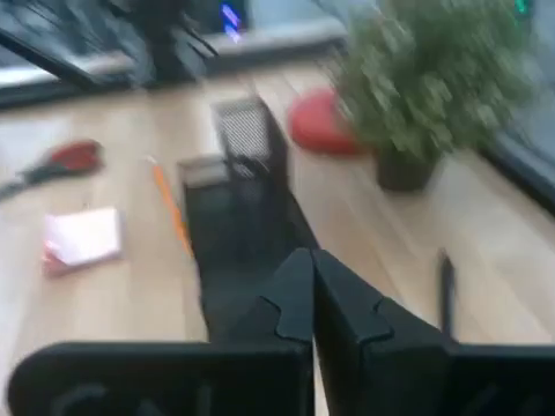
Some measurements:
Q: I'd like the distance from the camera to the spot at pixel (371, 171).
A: 45.9 centimetres
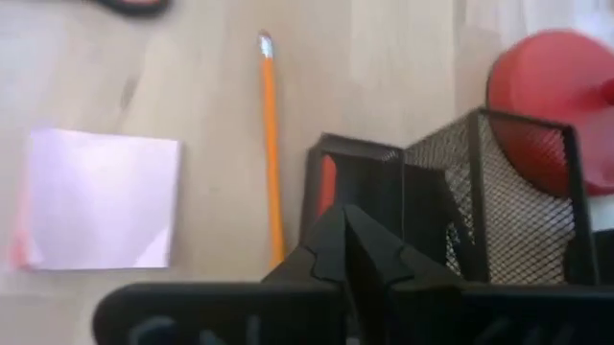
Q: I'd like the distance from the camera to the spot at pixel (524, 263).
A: 24.2 centimetres
